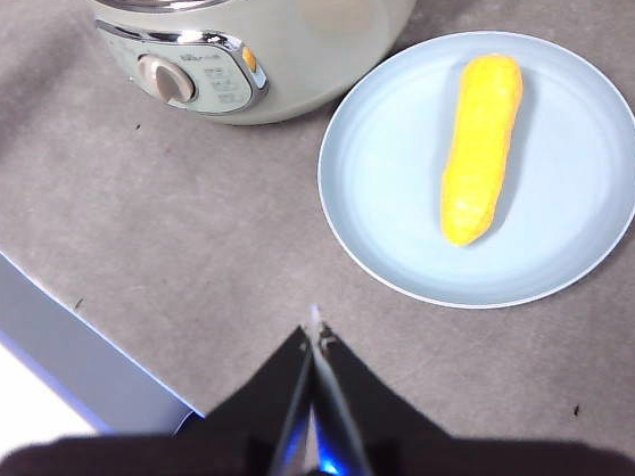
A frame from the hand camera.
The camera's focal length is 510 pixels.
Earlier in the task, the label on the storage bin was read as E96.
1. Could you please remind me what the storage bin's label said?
E96
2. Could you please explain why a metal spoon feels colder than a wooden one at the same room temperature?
Metal conducts heat away from your hand faster than wood does.
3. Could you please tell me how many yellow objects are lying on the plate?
Just one
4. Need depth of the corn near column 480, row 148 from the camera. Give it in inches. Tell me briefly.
About 12.6 inches.
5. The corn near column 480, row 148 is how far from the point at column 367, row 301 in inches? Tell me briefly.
Somewhere around 4.8 inches.
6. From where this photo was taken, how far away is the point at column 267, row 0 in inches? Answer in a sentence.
I'd say 11.4 inches.
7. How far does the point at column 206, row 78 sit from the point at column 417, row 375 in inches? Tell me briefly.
Best guess: 9.0 inches.
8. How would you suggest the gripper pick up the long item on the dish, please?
Grip gently across its narrow middle
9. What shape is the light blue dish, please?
Round
